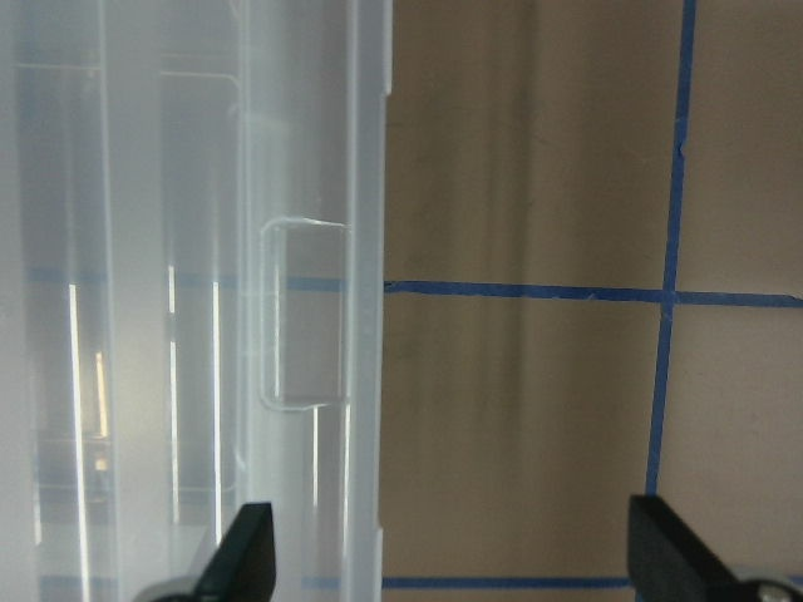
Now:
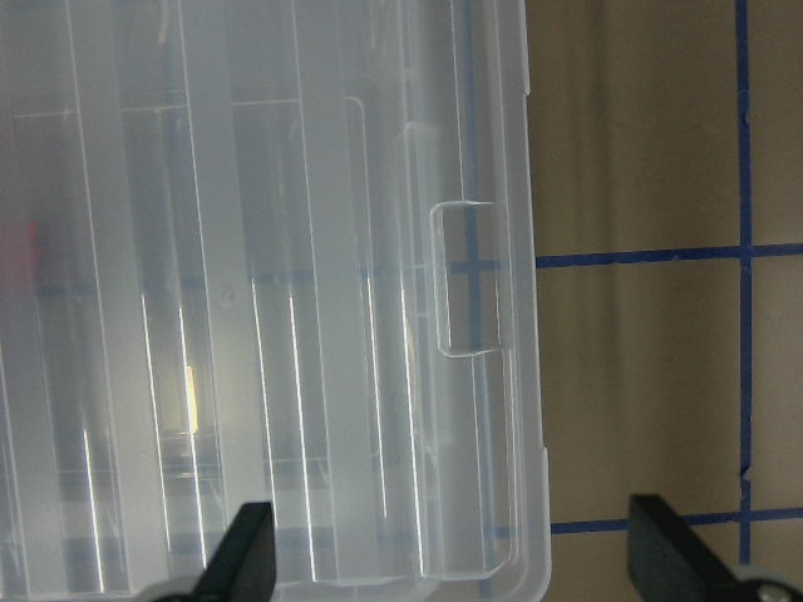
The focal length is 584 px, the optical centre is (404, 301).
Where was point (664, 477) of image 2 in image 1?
[558, 536]
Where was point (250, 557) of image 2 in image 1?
on the gripper
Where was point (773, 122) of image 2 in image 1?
[711, 156]
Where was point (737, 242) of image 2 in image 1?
[659, 286]
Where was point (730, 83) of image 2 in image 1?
[669, 108]
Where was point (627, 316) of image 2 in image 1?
[533, 357]
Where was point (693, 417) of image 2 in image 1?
[595, 473]
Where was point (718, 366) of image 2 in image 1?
[627, 420]
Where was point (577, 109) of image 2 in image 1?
[497, 120]
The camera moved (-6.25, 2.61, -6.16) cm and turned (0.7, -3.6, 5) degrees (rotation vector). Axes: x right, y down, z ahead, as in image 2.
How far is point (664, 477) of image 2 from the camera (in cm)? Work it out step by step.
Same point in image 1: (558, 536)
Lens distortion: small
With the camera's turn undone = (558, 536) rotated by (-0.7, 3.6, -5) degrees = (620, 533)
Disparity in y = 533 − 477 = 56 px
Pixels from centre = 533 − 301 = 232 px
Depth = (focal length × move down − pixels from centre × move ahead) / disparity = (584 × 2.61 − 232 × (-6.16)) / 56 = (1524.24 − (-1429.12)) / 56 = 2953.36 / 56 = 52.7 cm
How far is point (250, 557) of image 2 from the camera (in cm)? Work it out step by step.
Same point in image 1: it moves with the camera, so can't triangulate
Depth by eye ≈ 12.4 cm
